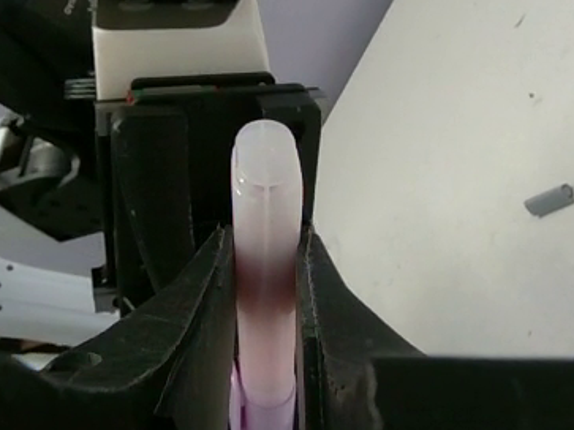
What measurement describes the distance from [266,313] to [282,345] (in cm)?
1.4

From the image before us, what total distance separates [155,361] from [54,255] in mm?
814

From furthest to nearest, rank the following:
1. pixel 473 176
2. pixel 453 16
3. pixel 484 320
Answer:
pixel 453 16, pixel 473 176, pixel 484 320

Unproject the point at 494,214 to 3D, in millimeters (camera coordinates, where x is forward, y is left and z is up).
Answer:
(455, -152, 1)

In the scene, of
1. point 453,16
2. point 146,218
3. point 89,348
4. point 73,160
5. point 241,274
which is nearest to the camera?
point 89,348

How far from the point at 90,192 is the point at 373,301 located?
33.1cm

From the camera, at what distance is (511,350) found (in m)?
0.410

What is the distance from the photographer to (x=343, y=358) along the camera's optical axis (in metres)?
0.077

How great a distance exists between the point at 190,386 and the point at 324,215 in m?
0.627

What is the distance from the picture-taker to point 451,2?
0.571 metres

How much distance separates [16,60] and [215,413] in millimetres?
195

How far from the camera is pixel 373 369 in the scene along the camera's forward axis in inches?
1.39

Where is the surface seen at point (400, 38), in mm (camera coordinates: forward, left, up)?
(644, -120, 186)

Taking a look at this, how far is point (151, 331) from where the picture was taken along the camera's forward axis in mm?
89

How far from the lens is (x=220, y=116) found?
202 millimetres

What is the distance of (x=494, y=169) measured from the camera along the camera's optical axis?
466 mm

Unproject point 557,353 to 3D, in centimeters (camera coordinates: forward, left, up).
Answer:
(37.6, -16.2, -8.3)

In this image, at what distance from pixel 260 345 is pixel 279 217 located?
4.0 centimetres

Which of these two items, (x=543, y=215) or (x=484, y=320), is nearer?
(x=543, y=215)

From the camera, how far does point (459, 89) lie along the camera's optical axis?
52.8cm

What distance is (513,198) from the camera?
1.443 feet

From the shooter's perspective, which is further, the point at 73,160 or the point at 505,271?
the point at 505,271

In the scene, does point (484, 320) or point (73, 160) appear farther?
point (484, 320)
